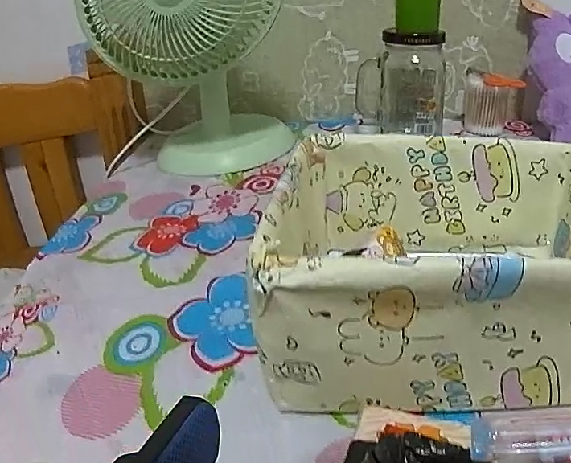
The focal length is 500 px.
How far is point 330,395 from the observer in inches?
9.15

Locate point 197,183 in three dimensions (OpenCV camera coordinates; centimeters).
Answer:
(-9.8, -5.2, 53.7)

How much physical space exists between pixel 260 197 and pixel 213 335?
0.204 metres

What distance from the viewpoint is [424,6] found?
19.32 inches

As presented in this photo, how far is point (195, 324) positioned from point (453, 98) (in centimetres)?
51.2

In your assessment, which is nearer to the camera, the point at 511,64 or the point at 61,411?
the point at 61,411

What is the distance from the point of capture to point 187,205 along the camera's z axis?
1.613ft

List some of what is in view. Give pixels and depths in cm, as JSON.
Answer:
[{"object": "swab jar", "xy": [484, 101], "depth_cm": 57.8}, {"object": "green desk fan", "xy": [189, 20], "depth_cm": 43.6}, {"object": "yellow cartoon-print fabric box", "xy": [462, 295], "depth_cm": 19.1}]

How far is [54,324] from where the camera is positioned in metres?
0.340

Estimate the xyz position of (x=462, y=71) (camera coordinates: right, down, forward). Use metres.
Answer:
(0.239, -0.230, 0.643)

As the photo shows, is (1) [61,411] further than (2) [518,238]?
No

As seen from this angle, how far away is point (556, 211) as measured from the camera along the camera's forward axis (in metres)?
0.310

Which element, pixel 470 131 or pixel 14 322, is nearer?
pixel 14 322

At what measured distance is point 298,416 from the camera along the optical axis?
25.0 cm

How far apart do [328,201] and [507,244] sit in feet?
0.435

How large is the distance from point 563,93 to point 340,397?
0.490 meters

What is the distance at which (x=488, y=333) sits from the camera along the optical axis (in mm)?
201

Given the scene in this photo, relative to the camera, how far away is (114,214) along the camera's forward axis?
1.616 feet
